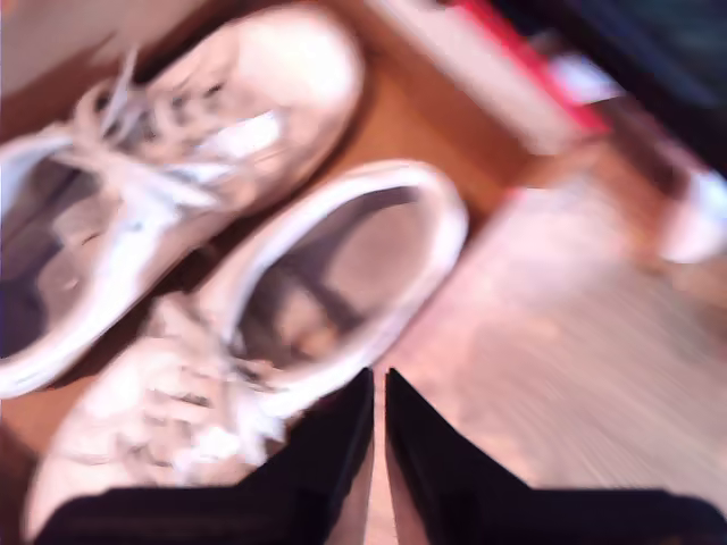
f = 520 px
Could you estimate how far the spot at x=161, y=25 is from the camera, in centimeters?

28.2 cm.

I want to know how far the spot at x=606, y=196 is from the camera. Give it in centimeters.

33.7 cm.

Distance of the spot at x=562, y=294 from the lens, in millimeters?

326 mm.

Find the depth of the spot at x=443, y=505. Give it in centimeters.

7.0 cm.

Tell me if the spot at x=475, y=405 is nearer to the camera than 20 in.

Yes.

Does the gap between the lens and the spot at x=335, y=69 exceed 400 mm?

No.

